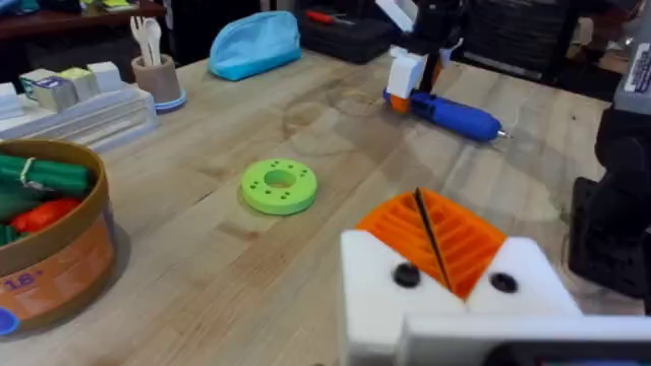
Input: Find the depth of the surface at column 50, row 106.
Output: Approximately 44.2 centimetres
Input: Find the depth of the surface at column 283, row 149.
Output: Approximately 52.2 centimetres
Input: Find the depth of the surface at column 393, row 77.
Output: Approximately 57.0 centimetres
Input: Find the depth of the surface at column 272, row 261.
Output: Approximately 36.1 centimetres
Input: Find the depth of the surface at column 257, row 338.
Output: Approximately 29.8 centimetres
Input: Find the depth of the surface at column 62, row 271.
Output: Approximately 26.3 centimetres
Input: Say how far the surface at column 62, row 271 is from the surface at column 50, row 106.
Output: Approximately 27.6 centimetres
